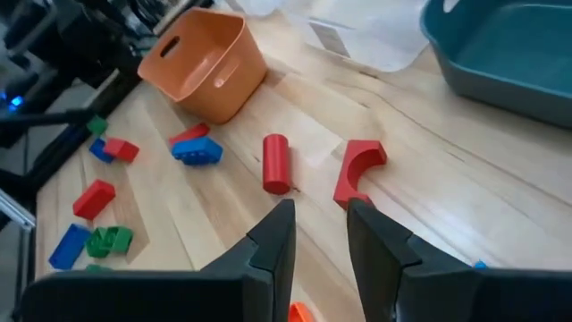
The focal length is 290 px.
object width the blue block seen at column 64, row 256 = 3.4 cm
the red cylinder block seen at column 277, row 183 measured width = 2.9 cm
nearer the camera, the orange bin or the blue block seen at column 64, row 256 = the blue block
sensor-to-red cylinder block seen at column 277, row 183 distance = 29.7 cm
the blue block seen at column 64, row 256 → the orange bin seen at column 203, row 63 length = 38.5 cm
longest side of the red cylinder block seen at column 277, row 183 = 6.6 cm
